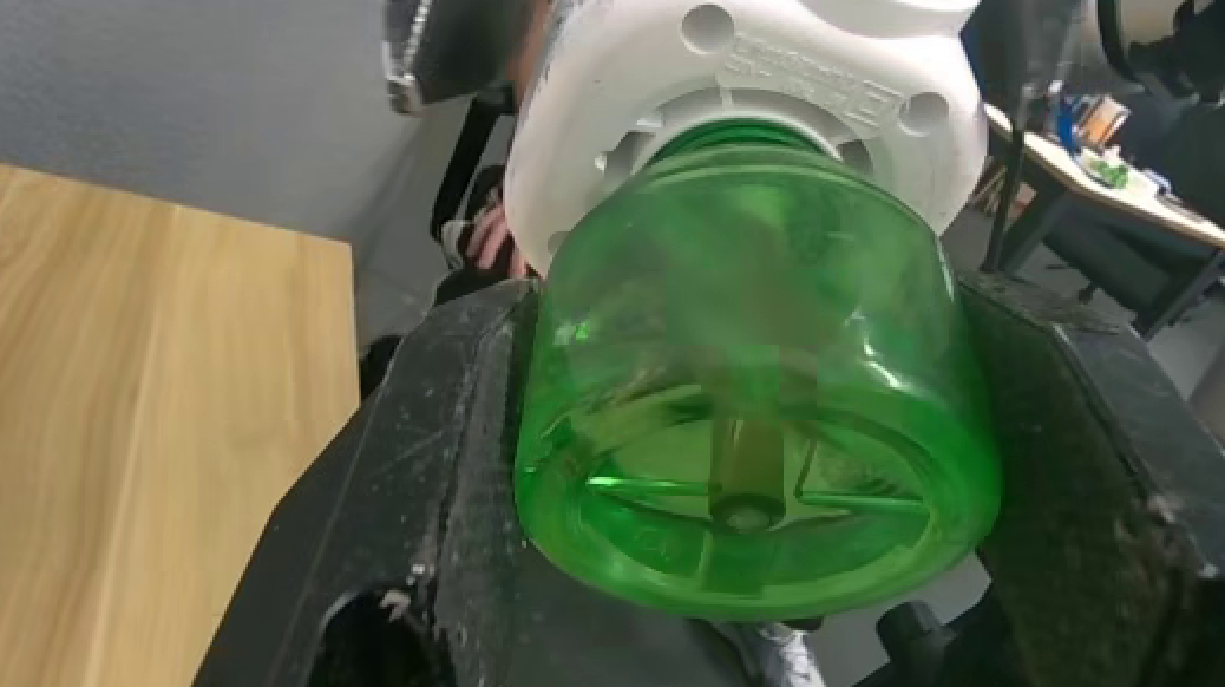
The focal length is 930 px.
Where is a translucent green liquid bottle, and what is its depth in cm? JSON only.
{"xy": [756, 437], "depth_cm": 7.8}
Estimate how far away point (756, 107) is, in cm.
10.0
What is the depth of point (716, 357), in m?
0.075
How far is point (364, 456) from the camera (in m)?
0.066
